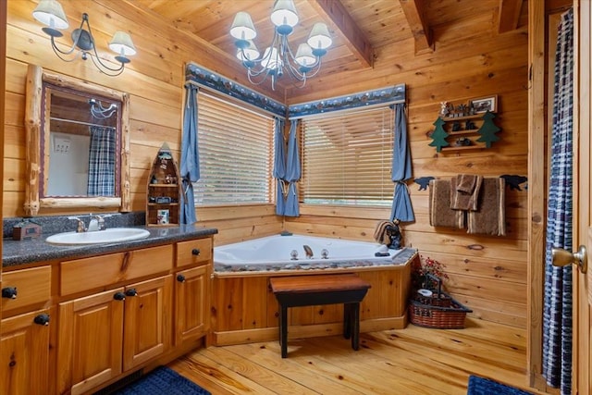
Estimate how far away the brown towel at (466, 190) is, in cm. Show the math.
Edge pixels: (466, 174), (466, 210)
True size ≈ 32.6 cm
Apparent size = 210 − 174 = 36 px
Focal length ≈ 300 px
Depth = focal length × true size ÷ apparent size = 300 × 32.6 ÷ 36 = 271.7 cm
